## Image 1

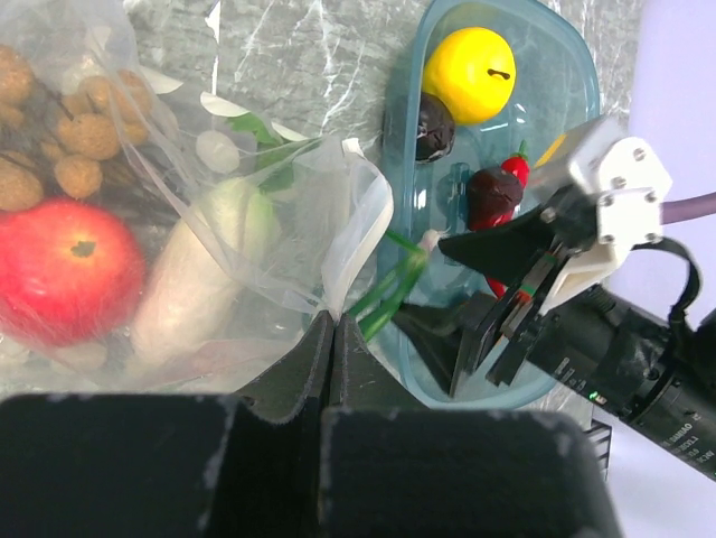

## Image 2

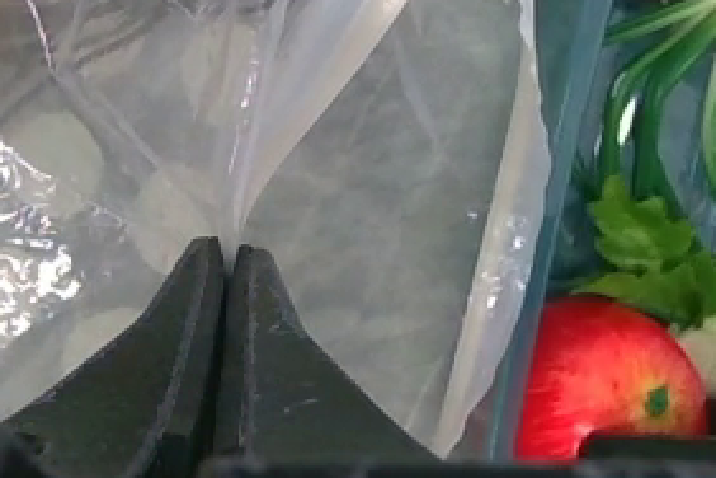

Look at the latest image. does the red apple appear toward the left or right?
right
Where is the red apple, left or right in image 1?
left
